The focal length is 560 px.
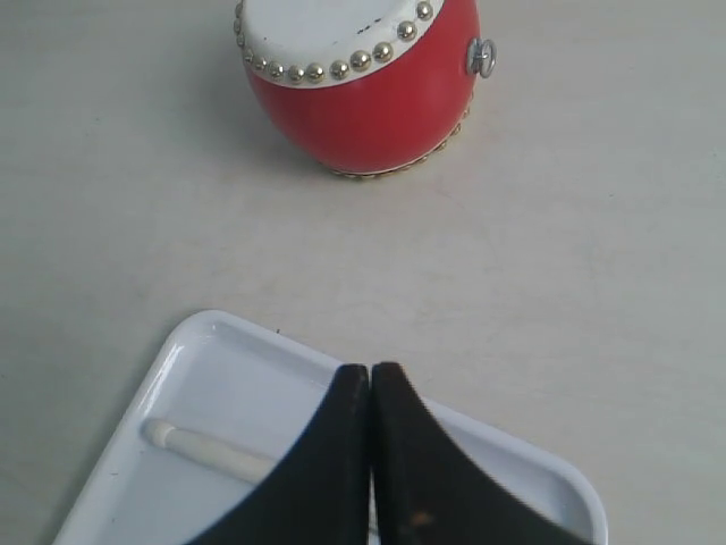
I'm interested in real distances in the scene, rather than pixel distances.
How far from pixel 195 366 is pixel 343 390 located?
0.267m

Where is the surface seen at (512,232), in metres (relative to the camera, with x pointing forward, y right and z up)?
(0.315, 0.085, 0.011)

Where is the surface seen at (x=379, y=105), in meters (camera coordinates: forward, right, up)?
(0.301, 0.010, 0.079)

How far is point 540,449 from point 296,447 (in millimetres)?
211

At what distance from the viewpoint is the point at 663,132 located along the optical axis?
312 millimetres

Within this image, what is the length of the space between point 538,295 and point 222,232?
212mm

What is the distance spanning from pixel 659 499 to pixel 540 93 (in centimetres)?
23.1

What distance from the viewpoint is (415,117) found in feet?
1.021

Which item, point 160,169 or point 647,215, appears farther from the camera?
point 160,169

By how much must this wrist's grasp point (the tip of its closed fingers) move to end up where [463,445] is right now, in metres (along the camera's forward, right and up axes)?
(0.156, 0.049, -0.062)

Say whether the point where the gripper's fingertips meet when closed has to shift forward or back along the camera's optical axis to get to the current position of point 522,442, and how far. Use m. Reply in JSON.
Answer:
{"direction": "forward", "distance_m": 0.147}

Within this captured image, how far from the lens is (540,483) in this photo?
258 mm

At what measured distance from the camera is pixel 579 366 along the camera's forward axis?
0.274 meters

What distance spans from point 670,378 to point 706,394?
0.049ft

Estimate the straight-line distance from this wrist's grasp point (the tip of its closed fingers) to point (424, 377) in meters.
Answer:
0.182

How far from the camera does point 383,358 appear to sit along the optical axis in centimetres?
30.8

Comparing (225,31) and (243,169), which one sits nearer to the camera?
(243,169)

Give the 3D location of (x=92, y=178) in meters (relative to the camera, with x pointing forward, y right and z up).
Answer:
(0.452, -0.215, 0.059)

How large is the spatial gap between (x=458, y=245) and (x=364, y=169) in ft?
0.251

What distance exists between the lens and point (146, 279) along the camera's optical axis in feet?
1.275

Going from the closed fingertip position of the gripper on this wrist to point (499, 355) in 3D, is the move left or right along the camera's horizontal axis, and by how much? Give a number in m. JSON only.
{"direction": "right", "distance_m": 0.070}

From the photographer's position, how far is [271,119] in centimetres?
33.7

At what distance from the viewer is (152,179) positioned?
16.94 inches

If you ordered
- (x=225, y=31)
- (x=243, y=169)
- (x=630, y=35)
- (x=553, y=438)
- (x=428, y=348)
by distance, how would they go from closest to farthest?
(x=553, y=438)
(x=428, y=348)
(x=630, y=35)
(x=243, y=169)
(x=225, y=31)

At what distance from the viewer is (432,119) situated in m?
0.319

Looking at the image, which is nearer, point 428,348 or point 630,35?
point 428,348

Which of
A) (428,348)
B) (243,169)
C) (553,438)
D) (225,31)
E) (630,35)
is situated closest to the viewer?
(553,438)
